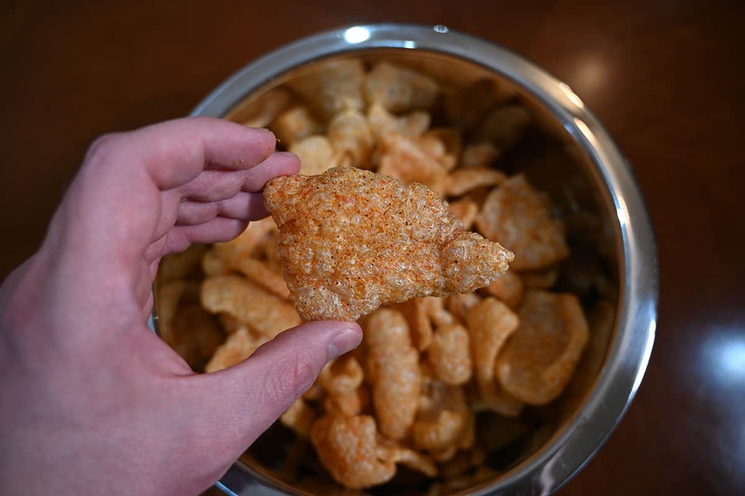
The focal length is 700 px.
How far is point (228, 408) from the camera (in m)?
0.198
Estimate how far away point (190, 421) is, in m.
0.194
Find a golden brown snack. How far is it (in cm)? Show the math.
Location: (371, 243)
Endpoints: (279, 228), (507, 264)
Span in pixels = √((507 - 279)² + (264 - 228)²) = 231 px
Physical span ≈ 7.7 cm
Depth = focal length × physical span / span in pixels = 700 × 7.7 / 231 = 23.3 cm
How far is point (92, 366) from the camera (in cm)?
18.5
